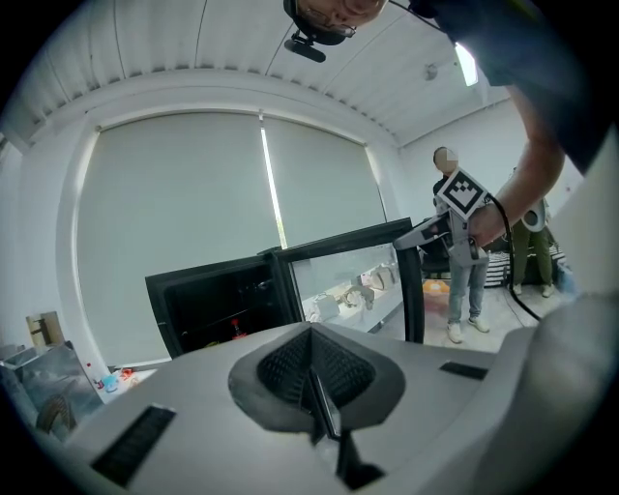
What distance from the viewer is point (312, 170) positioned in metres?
1.53

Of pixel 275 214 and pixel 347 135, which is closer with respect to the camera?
pixel 275 214

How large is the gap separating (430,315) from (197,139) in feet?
10.17

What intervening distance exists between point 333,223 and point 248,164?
1045 mm

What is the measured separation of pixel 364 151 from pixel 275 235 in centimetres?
224.2

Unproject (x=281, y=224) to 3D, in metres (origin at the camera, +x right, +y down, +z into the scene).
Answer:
(-0.237, -0.214, 1.278)

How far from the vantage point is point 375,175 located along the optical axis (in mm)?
2220

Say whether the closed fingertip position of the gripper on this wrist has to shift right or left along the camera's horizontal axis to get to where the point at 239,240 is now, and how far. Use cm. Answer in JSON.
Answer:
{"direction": "left", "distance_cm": 54.9}

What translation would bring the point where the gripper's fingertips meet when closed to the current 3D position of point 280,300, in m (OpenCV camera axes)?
(-0.098, 0.116, 0.350)

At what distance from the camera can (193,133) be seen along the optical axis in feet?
3.01

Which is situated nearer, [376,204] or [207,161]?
[207,161]

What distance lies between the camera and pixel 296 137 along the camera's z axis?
148.0 cm

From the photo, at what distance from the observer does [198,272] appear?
315 millimetres

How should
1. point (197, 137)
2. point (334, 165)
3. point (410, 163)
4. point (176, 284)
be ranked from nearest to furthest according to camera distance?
point (176, 284)
point (197, 137)
point (334, 165)
point (410, 163)

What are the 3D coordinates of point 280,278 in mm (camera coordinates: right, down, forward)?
(-87, 96, 453)

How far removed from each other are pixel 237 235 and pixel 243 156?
75.6cm

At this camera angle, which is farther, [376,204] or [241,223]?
[376,204]

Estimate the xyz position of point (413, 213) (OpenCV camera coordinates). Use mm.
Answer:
(1986, -676, 2382)

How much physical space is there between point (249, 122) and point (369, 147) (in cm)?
202.4

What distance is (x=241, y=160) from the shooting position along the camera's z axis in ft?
3.73

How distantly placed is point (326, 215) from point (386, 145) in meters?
2.20

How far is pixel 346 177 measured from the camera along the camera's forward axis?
1.82m

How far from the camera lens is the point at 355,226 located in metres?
1.77

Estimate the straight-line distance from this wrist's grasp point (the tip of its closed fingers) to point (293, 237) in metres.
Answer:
1.23

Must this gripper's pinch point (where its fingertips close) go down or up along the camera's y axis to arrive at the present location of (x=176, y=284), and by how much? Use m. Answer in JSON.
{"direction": "down", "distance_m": 0.033}

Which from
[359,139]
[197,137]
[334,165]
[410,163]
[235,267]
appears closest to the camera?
[235,267]

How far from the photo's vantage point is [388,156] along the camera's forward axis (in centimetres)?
221.0
